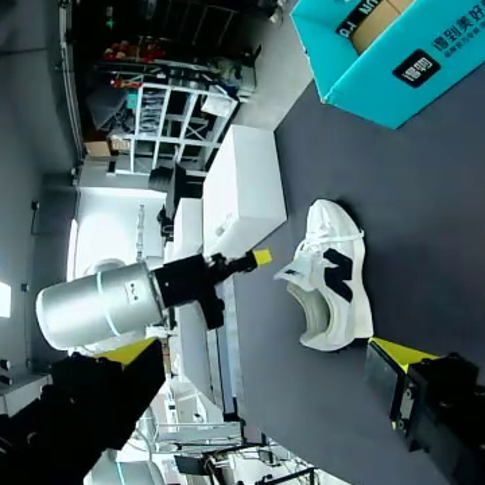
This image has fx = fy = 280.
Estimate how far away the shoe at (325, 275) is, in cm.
50.1
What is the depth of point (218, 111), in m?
3.524
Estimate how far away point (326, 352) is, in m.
0.574
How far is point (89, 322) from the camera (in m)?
0.320
